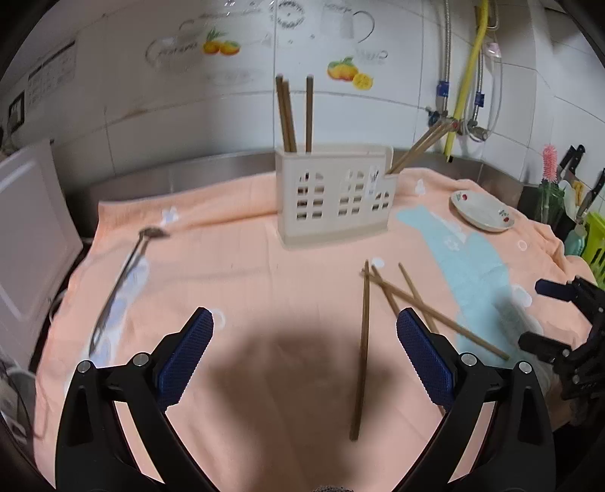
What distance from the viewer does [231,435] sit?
137mm

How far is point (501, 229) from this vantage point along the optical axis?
38.9cm

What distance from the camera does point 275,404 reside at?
16.7 centimetres

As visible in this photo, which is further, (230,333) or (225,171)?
(225,171)

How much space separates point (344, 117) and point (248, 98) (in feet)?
0.62

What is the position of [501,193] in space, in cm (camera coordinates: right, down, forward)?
(59.1, -15.5, 50.0)

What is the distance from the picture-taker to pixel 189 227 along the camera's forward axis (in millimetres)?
368

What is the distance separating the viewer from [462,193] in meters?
0.51

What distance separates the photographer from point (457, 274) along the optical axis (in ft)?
1.00

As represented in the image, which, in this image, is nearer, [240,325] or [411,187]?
[240,325]

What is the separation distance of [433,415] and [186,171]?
486 millimetres

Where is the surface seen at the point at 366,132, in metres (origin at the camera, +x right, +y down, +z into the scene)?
(0.129, -0.235, 0.437)

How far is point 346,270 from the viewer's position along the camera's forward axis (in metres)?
0.31

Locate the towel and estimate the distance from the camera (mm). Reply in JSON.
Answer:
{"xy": [265, 288], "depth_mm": 280}

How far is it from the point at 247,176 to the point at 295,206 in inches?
5.66

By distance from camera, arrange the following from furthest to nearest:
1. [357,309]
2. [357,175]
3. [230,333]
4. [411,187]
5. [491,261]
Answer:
[411,187] > [491,261] > [357,175] > [357,309] > [230,333]

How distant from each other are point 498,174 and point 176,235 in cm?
83.1

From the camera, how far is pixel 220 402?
0.16m
